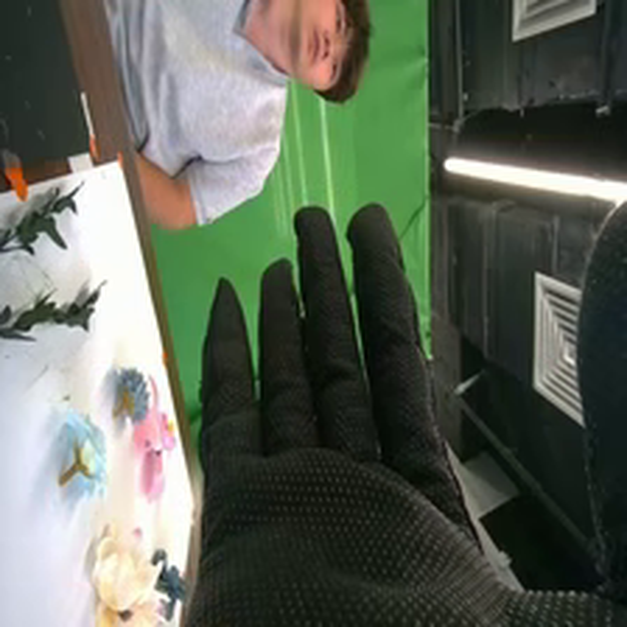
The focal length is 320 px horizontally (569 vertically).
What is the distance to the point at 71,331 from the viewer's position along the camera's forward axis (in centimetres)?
22.5

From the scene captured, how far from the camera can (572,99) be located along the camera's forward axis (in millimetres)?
1747

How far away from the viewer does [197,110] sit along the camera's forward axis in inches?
26.39

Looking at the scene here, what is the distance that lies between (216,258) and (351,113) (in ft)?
2.066

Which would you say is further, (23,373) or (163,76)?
(163,76)

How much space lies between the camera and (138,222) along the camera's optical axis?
14.46 inches

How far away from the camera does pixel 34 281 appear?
0.647 feet

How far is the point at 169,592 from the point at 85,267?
18.8 centimetres

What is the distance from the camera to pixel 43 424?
18.9cm

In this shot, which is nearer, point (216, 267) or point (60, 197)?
point (60, 197)

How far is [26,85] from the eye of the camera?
216 millimetres

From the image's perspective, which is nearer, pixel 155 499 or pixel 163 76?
pixel 155 499

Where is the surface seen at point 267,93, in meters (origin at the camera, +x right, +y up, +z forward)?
(-0.111, 0.275, 0.710)

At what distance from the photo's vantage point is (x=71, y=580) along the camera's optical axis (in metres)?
0.194

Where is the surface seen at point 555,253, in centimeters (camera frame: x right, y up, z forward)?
(135.9, 18.3, 178.0)

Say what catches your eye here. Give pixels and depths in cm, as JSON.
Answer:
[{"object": "pink flower", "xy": [155, 440], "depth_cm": 31.8}, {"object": "light blue flower", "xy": [79, 454], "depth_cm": 19.9}, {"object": "cream flower", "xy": [124, 572], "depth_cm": 22.2}, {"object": "dark blue flower", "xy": [130, 393], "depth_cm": 27.1}]

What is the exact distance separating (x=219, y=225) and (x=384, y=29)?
0.794 metres

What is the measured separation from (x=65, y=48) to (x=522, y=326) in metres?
2.375
